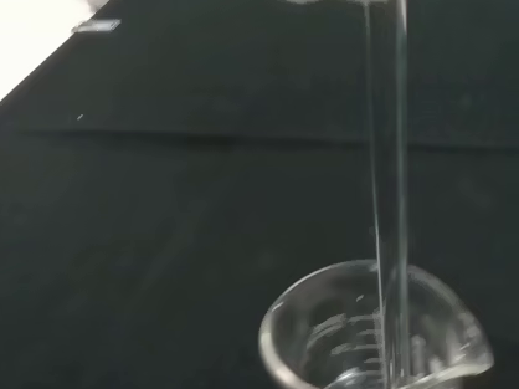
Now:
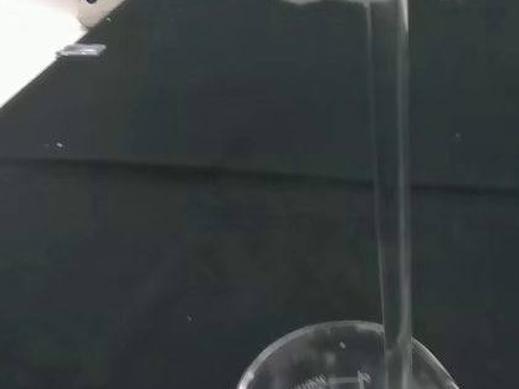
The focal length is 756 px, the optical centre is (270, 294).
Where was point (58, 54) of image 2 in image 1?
[74, 30]
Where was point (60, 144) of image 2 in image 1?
[80, 116]
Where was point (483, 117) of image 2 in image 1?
[492, 78]
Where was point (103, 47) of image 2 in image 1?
[118, 23]
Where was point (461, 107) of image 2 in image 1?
[470, 69]
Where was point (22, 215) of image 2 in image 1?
[48, 184]
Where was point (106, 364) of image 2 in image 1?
[135, 320]
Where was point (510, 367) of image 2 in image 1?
out of view
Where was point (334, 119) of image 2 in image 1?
[346, 85]
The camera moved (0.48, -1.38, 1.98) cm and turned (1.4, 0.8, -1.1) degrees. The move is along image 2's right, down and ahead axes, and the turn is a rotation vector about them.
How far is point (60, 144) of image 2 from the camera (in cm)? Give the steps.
Match in image 1: (80, 116)
Lens distortion: small
Corrected for the turn = (80, 116) rotated by (-1.4, -0.8, 1.1) degrees = (73, 131)
Shift in x = 73 − 60 = 13 px
Pixels from centre = 73 − 270 = -197 px
Depth = (focal length × move right − pixels from centre × move ahead) ÷ shift = (756 × 0.48 − (-197) × 1.98) ÷ 13 = (362.88 − (-390.06)) ÷ 13 = 752.94 ÷ 13 = 57.9 cm
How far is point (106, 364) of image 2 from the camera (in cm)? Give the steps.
Match in image 1: (135, 320)
Lens distortion: small
Corrected for the turn = (135, 320) rotated by (-1.4, -0.8, 1.1) degrees = (123, 336)
Shift in y = 336 − 364 = -28 px
Pixels from centre = 336 − 294 = 42 px
Depth = (focal length × move down − pixels from centre × move ahead) ÷ shift = (756 × (-1.38) − 42 × 1.98) ÷ (-28) = (-1043.28 − 83.16) ÷ (-28) = -1126.44 ÷ (-28) = 40.2 cm
